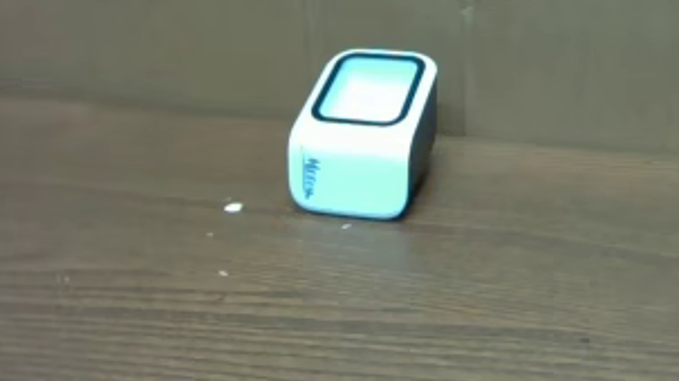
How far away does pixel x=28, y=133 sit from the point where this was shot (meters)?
0.729 m.

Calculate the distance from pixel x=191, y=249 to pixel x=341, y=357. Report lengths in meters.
0.160 m.

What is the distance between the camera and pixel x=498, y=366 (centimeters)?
37.3 cm.

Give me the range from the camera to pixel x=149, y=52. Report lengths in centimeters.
74.5 cm.

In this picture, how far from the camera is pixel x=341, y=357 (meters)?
0.393 m.

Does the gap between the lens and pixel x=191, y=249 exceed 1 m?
No.

